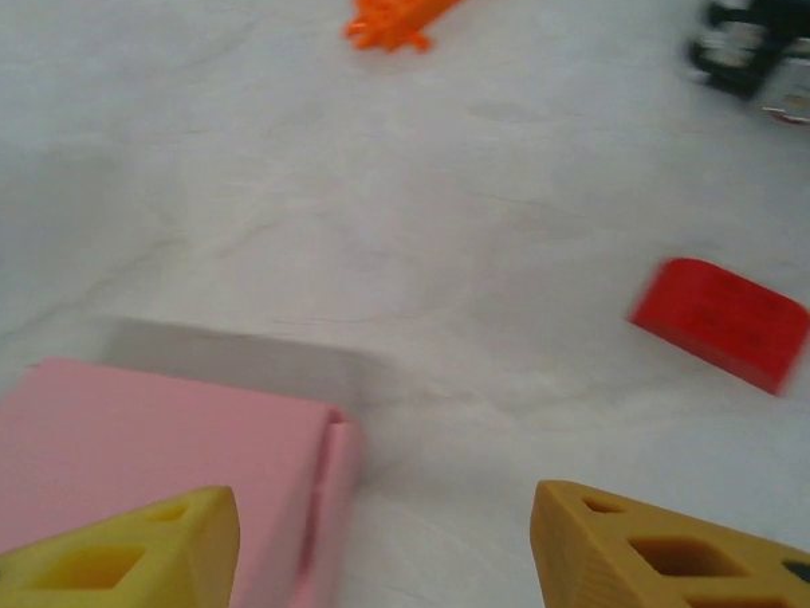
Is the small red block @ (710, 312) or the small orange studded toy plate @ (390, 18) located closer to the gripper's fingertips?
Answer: the small red block
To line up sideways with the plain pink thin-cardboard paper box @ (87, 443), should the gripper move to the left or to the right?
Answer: left
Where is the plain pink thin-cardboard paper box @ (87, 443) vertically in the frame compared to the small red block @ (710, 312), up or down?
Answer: down
